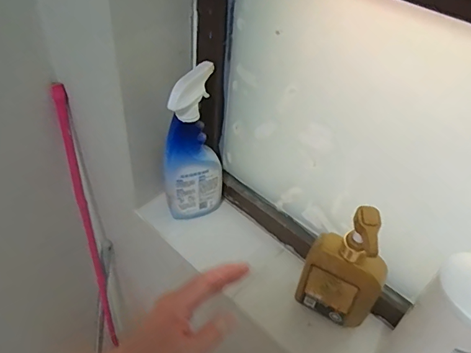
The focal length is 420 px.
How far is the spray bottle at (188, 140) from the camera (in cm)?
61.0
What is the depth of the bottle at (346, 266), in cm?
49.1
